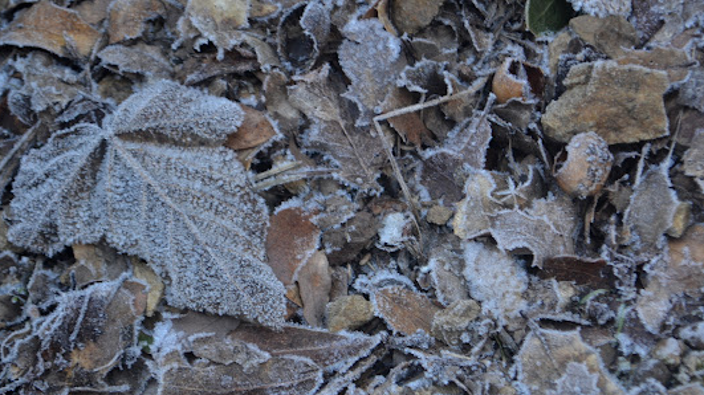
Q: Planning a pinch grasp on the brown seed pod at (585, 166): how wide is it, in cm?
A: 1.6 cm
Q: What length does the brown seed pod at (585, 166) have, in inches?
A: 1.0 in
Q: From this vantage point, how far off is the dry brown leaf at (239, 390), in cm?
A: 25.9 cm
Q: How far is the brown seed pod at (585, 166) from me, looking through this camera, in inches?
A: 10.6 in
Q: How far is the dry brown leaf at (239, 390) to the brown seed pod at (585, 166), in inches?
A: 6.0 in
